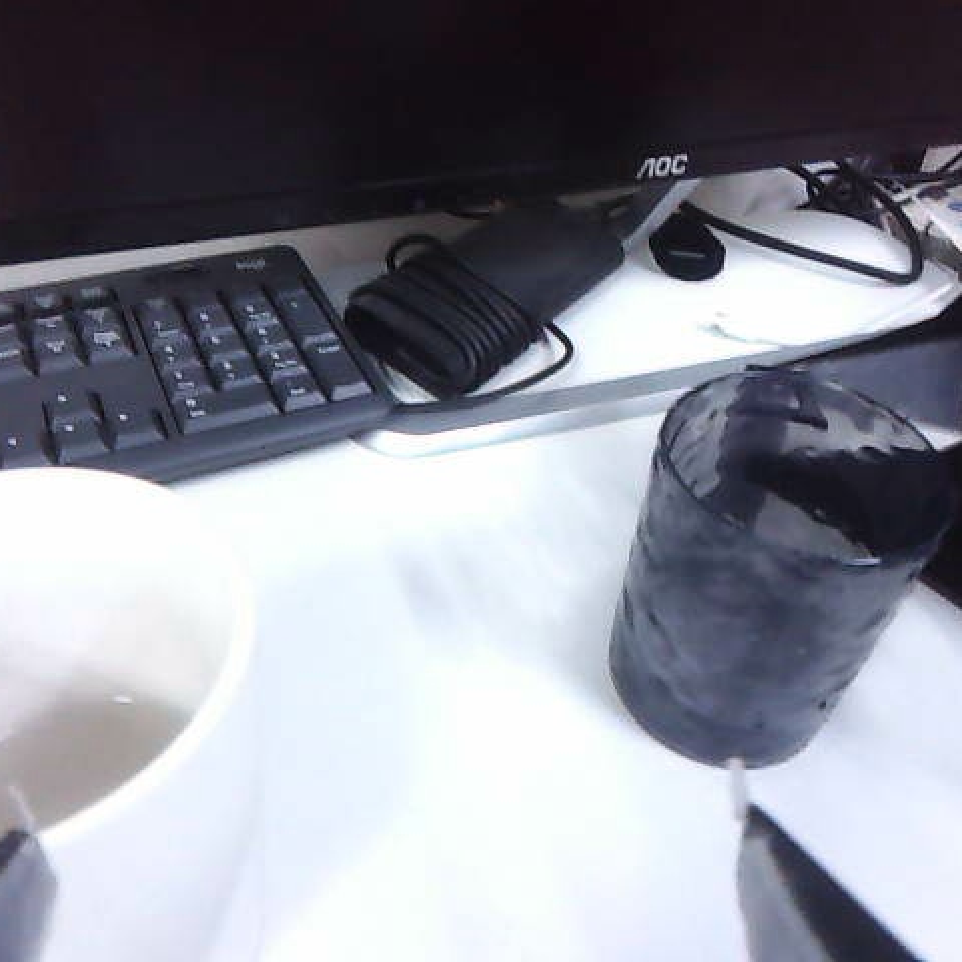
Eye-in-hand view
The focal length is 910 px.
Q1. To put a marker next to the white cup near 37,632 on the side nearest the black cup near 798,502, should it go on the left or right of the white cup near 37,632 in the photo?
A1. right

Q2. Quick one: tapping the white cup near 37,632 to move it farther from the black cup near 798,502. left or right side, as seen in the image?
A2. right

